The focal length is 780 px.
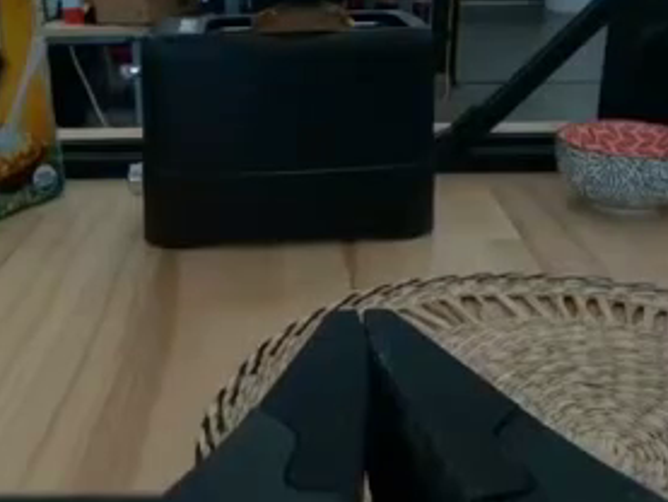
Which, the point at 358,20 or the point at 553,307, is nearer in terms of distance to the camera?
the point at 553,307

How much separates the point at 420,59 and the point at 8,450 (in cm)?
38.2

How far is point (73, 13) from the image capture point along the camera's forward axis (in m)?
2.773

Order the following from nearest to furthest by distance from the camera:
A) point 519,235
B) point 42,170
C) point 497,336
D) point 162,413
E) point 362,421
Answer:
1. point 362,421
2. point 162,413
3. point 497,336
4. point 519,235
5. point 42,170

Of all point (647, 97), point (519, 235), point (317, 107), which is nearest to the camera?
point (317, 107)

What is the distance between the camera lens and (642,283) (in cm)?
54.7

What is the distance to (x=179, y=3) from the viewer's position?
2.685 metres

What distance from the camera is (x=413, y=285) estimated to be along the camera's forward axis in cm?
53.0

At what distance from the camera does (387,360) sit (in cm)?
8.8

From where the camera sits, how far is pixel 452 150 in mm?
766

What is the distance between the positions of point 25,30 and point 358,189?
1.038 feet

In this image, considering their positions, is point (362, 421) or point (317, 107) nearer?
point (362, 421)

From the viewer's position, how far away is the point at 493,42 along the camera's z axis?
211.50 inches

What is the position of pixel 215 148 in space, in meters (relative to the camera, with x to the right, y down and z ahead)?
(-0.088, -0.076, 0.574)

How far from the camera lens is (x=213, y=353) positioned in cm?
45.5

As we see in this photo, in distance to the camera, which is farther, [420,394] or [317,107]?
[317,107]

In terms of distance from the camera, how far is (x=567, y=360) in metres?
0.446

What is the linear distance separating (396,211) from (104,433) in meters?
0.307

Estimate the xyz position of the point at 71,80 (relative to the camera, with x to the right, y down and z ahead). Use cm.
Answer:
(-109.9, -71.0, 318.8)

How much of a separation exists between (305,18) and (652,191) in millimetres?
312

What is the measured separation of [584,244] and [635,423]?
9.29 inches

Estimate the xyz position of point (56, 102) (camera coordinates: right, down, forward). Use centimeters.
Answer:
(-115.9, -61.9, 318.8)

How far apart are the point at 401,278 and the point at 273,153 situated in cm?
13.3
